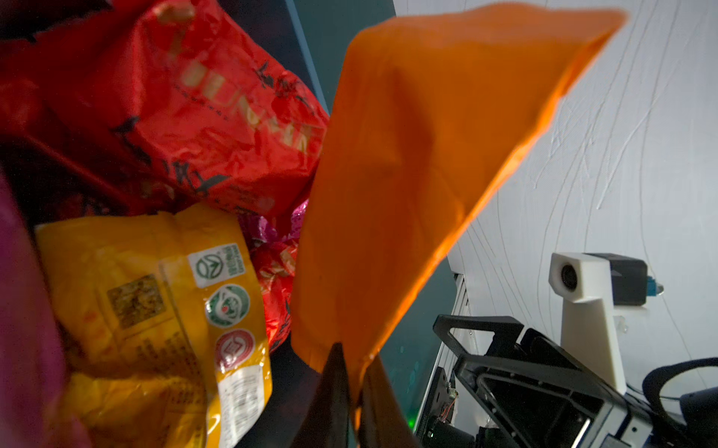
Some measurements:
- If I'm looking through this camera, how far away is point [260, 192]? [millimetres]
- 98 mm
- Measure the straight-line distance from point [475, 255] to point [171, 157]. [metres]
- 0.55 m
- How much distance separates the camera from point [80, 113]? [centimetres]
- 7 cm
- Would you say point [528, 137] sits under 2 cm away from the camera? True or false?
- false
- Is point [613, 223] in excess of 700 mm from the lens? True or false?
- false
